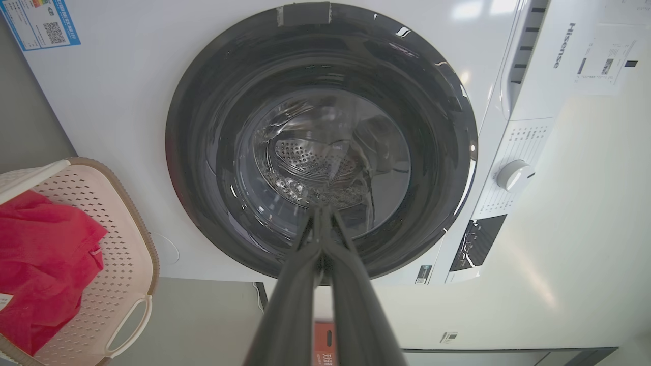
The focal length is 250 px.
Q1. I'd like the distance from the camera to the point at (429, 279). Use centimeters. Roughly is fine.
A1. The point at (429, 279) sits about 54 centimeters away.

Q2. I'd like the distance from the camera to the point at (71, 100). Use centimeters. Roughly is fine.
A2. The point at (71, 100) sits about 36 centimeters away.

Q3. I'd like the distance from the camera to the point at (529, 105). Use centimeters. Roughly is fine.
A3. The point at (529, 105) sits about 33 centimeters away.

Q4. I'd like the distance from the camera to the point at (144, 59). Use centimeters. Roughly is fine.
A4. The point at (144, 59) sits about 32 centimeters away.

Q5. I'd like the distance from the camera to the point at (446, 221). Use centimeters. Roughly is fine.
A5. The point at (446, 221) sits about 41 centimeters away.

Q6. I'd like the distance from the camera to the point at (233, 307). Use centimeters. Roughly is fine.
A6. The point at (233, 307) sits about 98 centimeters away.

